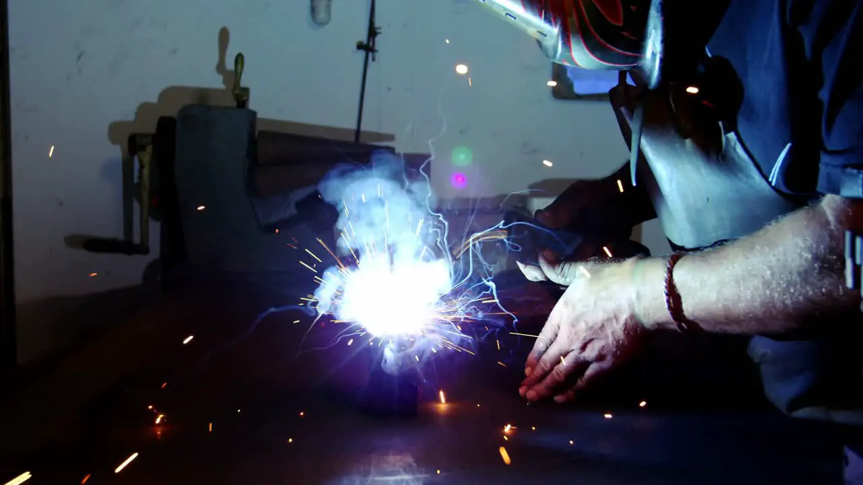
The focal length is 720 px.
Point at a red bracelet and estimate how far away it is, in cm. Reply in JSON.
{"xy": [675, 297], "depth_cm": 70.9}
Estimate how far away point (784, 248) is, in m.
0.65
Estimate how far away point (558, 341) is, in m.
0.80
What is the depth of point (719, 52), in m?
0.75
